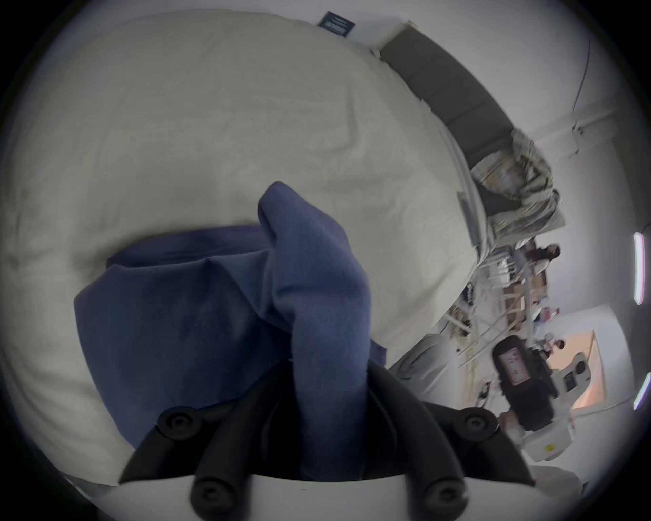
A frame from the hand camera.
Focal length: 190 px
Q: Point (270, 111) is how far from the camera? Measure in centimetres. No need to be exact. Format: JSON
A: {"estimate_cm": 18}
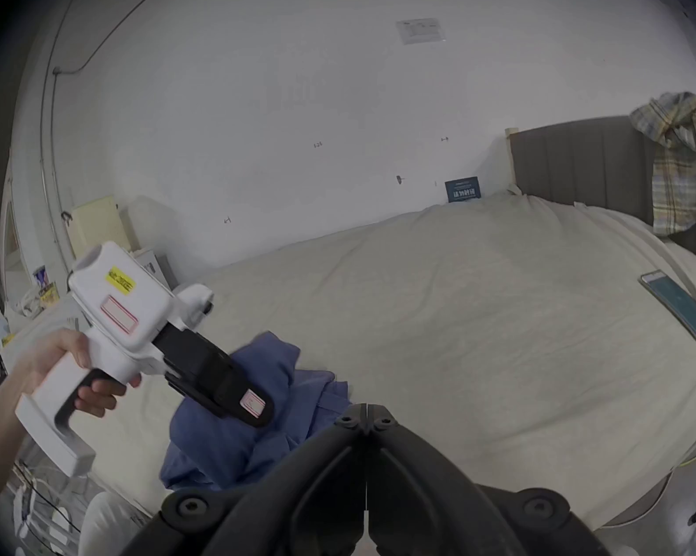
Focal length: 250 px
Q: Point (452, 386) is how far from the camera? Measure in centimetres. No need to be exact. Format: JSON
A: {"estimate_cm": 23}
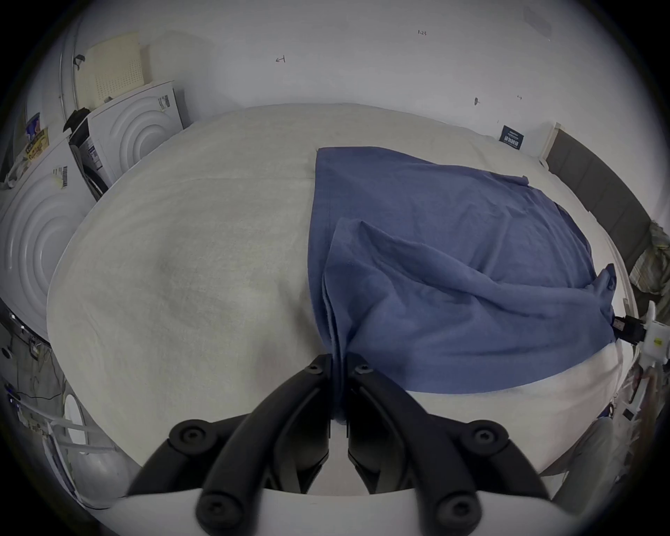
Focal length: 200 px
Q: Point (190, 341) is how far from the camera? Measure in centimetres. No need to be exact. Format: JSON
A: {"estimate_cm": 13}
